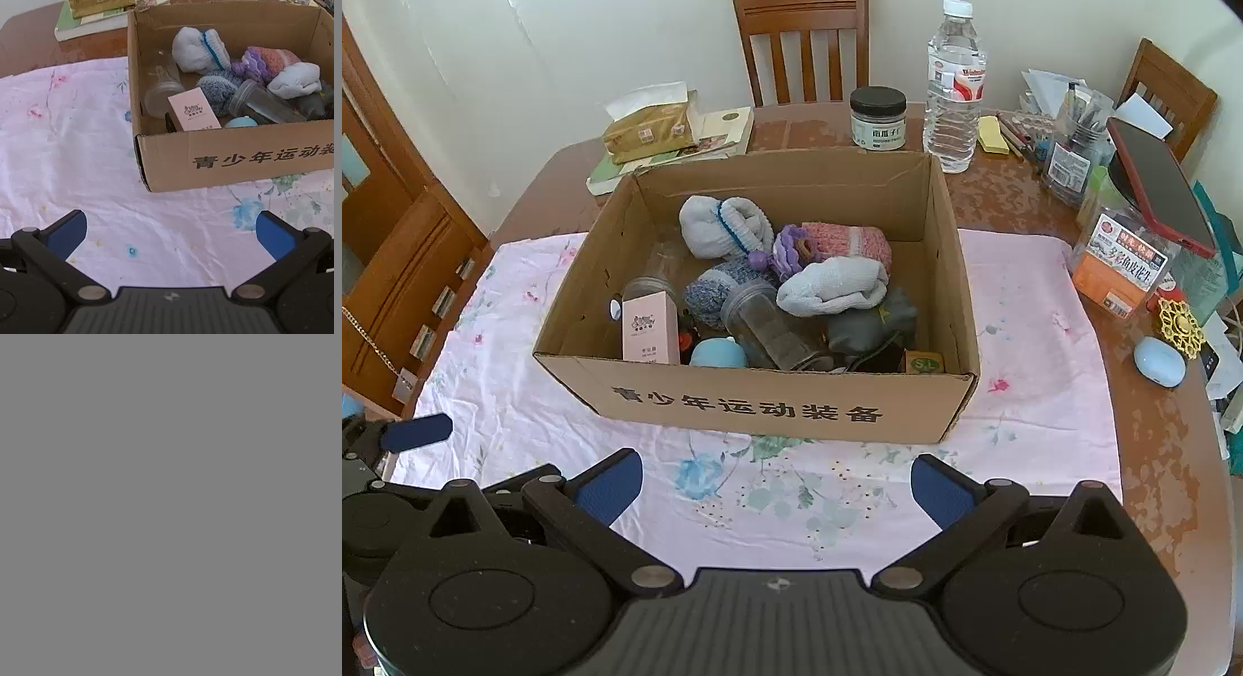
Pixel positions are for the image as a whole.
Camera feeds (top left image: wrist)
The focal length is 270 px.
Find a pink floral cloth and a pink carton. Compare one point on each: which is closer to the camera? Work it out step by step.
Pink floral cloth: at (47, 137), depth ≈ 33.9 cm
Pink carton: at (192, 114), depth ≈ 27.2 cm
Depths: 27.2 < 33.9
Closer to the camera: pink carton
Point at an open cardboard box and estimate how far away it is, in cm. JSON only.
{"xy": [265, 156], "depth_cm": 24.9}
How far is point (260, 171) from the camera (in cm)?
27.7
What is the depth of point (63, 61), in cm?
43.5
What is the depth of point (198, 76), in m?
0.384
